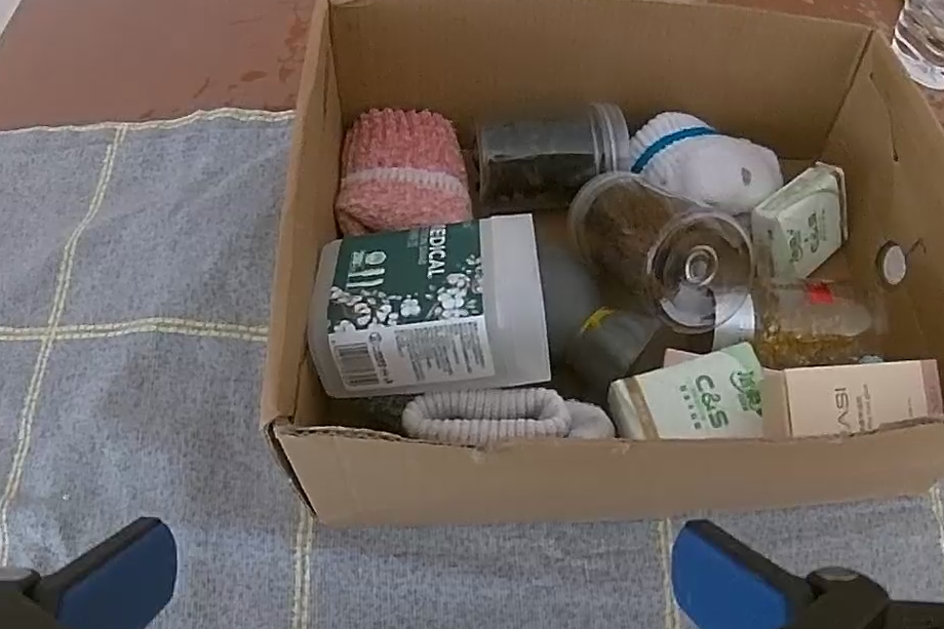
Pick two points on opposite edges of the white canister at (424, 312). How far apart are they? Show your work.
Actual size ≈ 6.4 cm
Opposite edges: (416, 226), (432, 394)
Size in the image = √((432 − 416)² + (394 − 226)²) = 169 px
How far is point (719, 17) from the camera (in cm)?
32.7
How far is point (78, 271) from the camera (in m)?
0.38
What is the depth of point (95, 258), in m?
0.38
